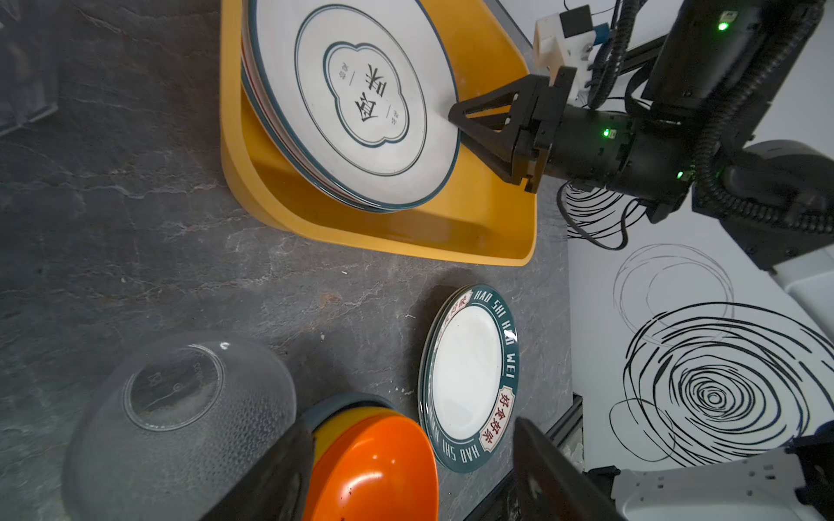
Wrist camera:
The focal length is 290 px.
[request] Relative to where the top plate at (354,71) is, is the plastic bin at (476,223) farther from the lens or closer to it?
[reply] farther
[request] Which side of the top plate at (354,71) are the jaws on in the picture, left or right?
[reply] right
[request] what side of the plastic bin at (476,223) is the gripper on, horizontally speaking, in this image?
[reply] left
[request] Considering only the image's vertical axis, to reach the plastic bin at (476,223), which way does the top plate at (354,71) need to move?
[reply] down
